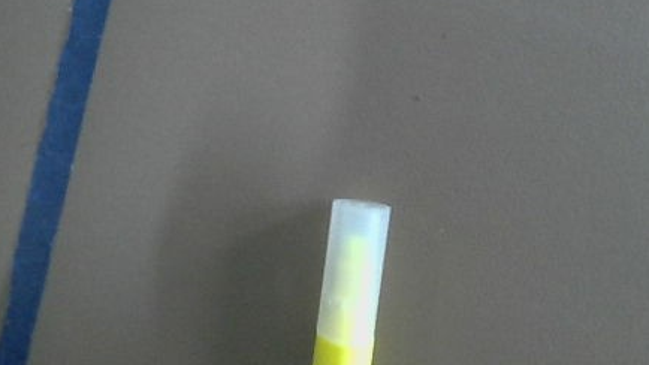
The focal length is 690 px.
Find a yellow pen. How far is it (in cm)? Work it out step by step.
Pixel: (361, 222)
Edges: (316, 340), (372, 347)
Size in pixels = sqrt((372 - 316)^2 + (347 - 340)^2) = 56 px
Real size ≈ 1.5 cm
Distance from the camera = focal length * real size / size in pixels = 690 * 1.5 / 56 = 18.5 cm
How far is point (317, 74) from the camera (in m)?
0.191
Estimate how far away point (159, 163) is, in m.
0.190
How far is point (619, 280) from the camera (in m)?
0.194
